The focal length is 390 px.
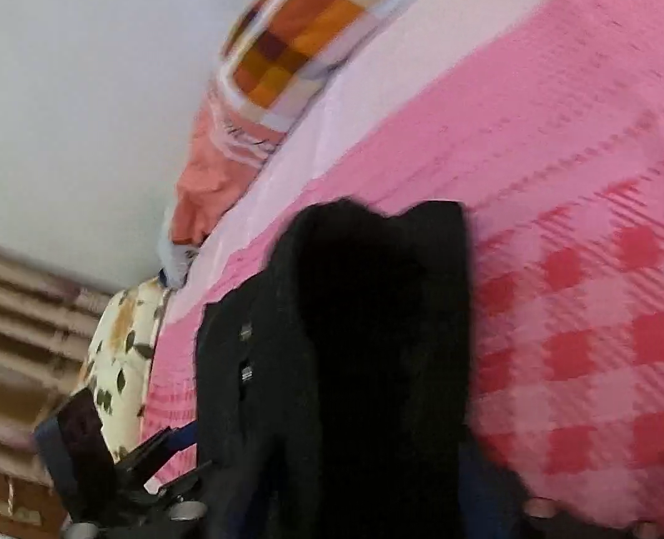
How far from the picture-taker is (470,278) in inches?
4.74

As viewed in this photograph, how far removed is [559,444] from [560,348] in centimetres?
2.6

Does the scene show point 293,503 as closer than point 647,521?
No

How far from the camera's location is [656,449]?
5.4cm

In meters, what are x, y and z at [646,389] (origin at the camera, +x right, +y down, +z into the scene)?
(0.071, 0.024, 0.063)

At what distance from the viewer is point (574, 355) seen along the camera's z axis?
3.26 inches

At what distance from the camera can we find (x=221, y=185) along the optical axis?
21.80 inches

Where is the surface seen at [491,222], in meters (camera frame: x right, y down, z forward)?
(0.055, -0.018, 0.126)

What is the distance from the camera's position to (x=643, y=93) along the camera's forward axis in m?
0.083

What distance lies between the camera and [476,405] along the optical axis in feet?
0.339

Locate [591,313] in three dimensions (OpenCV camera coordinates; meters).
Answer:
(0.066, 0.009, 0.083)

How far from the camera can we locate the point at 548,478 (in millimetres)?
74

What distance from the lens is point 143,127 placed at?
25.58 inches

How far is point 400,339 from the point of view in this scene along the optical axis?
0.116 metres

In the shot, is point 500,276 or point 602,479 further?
point 500,276

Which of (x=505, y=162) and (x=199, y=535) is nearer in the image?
(x=199, y=535)

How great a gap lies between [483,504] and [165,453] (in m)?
0.319

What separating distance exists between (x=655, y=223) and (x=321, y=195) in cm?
22.5

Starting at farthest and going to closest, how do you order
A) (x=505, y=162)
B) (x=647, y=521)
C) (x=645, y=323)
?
(x=505, y=162)
(x=645, y=323)
(x=647, y=521)

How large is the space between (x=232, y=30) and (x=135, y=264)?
2.962 feet

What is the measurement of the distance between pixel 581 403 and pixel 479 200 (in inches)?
3.28

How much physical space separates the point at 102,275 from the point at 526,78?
1351mm

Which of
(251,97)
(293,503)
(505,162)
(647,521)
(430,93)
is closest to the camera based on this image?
(647,521)
